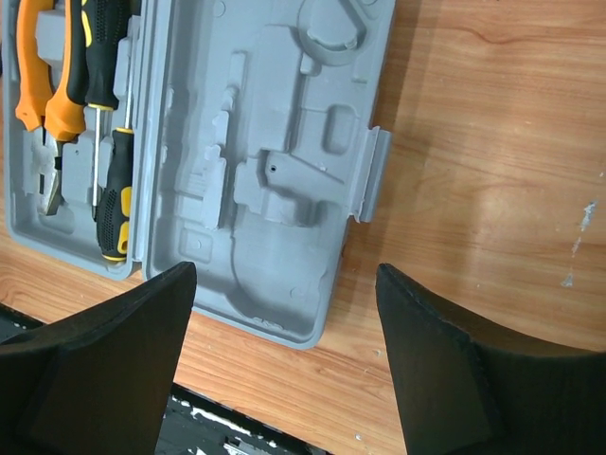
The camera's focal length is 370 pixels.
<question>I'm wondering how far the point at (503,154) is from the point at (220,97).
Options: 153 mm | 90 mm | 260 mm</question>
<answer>153 mm</answer>
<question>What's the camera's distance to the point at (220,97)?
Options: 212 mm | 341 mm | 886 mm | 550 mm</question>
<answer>212 mm</answer>
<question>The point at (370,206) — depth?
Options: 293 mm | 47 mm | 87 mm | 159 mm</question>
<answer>159 mm</answer>
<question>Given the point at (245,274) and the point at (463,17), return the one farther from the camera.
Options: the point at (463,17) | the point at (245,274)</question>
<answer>the point at (245,274)</answer>
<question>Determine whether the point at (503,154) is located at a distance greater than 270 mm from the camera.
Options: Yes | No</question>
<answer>No</answer>
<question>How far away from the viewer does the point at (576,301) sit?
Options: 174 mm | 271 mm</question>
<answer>174 mm</answer>
